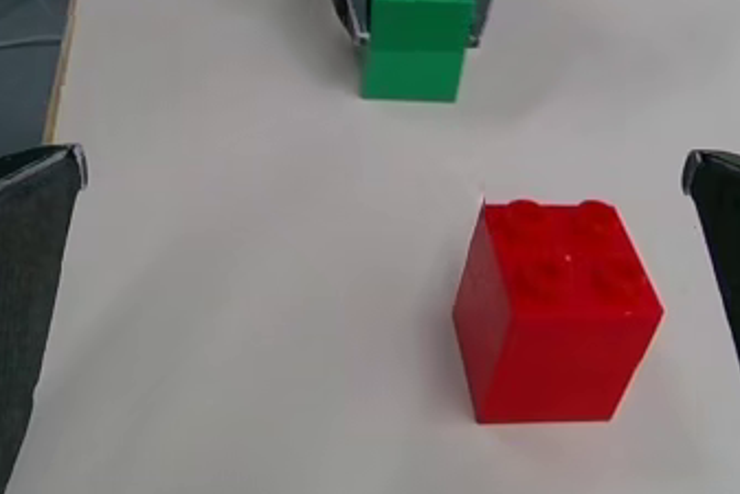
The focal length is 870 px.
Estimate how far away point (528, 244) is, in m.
0.178
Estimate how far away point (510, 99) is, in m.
0.285
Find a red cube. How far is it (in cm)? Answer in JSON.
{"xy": [556, 312], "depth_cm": 16.6}
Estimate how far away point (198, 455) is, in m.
0.182
